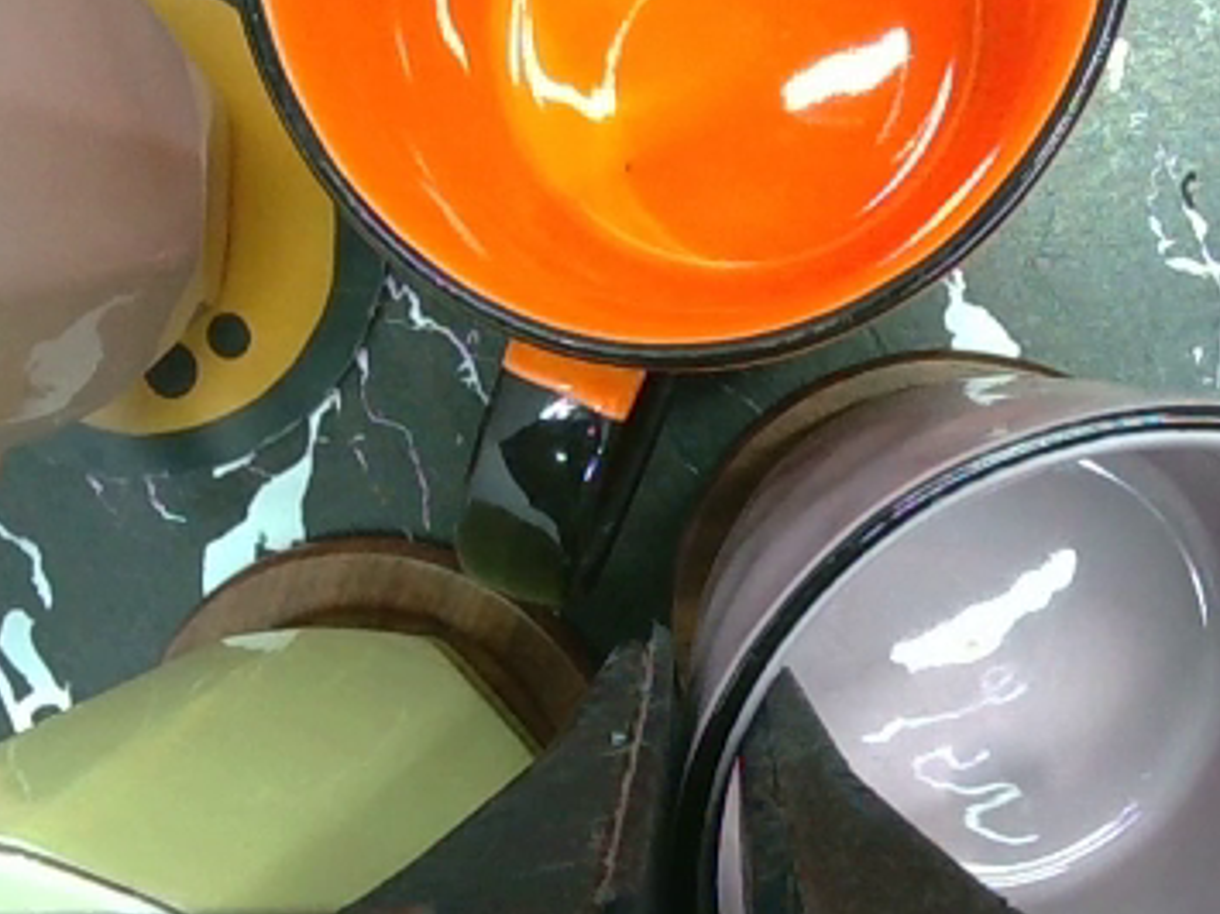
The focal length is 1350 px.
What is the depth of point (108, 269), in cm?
16.7
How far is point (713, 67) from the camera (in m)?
0.207
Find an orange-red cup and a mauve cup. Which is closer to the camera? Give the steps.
Orange-red cup: at (678, 12), depth ≈ 20.5 cm
Mauve cup: at (1190, 664), depth ≈ 18.0 cm
Compare the depths: 18.0 < 20.5
Answer: mauve cup
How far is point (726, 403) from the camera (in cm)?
22.1
